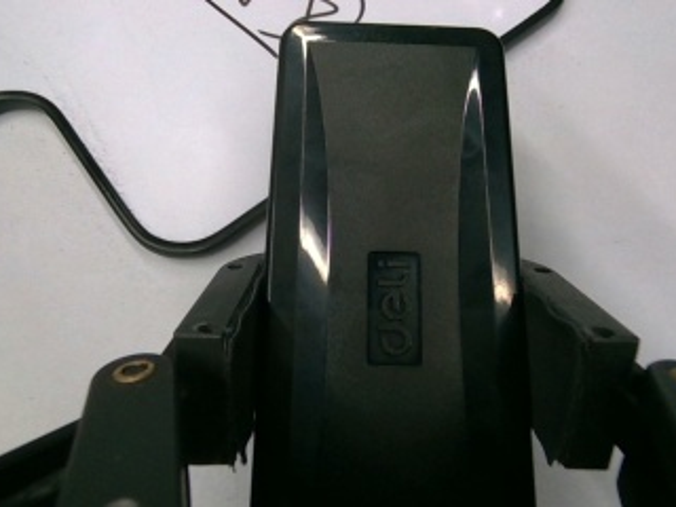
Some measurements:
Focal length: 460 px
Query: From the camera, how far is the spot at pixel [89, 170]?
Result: around 13.2 centimeters
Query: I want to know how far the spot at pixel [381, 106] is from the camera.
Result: around 8.3 centimeters
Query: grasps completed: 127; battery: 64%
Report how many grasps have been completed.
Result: 127 grasps have been completed.
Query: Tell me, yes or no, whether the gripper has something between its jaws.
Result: Yes, it does.
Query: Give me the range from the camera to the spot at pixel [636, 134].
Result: around 13.5 centimeters
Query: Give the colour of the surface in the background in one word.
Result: White
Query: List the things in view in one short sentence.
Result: A black block marked "deli", two black gripper jaws, a black cable and some dark pen marks on a white surface are in view.
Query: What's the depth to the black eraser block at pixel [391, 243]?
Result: around 7.7 centimeters
